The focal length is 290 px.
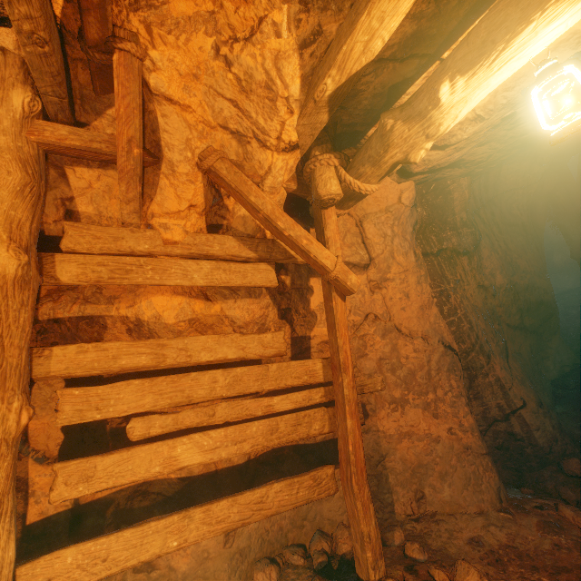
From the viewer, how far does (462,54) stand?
1798 mm

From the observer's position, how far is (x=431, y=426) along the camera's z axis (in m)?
3.77

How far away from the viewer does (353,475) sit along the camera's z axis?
8.60 ft

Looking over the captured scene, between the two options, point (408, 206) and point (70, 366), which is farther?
point (408, 206)

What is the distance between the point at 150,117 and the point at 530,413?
19.4 ft

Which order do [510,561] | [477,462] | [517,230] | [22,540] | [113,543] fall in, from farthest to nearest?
[517,230] > [477,462] > [510,561] > [22,540] > [113,543]

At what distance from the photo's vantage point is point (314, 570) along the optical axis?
296 cm

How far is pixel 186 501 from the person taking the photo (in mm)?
2816

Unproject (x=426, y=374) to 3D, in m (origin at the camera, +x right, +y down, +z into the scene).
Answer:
(1.89, 1.17, 4.04)

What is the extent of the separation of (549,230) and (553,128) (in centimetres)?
1104

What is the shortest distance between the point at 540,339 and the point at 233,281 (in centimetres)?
662

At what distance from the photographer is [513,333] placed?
211 inches

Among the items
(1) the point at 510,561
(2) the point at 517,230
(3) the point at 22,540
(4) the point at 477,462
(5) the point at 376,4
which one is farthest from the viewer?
(2) the point at 517,230

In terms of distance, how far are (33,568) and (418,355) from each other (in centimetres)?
418

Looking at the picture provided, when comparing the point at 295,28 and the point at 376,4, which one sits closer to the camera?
the point at 376,4

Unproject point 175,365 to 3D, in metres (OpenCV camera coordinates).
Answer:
(-0.97, 0.63, 2.45)

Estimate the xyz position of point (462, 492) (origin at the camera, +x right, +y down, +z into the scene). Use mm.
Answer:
(2029, 2382, 3426)

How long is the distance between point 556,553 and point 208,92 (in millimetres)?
5316

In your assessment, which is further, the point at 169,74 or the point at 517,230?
the point at 517,230

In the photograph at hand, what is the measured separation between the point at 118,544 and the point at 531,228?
7714mm

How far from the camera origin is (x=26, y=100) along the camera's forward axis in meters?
2.09

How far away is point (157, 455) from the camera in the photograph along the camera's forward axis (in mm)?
2246

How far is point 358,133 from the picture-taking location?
3357 millimetres
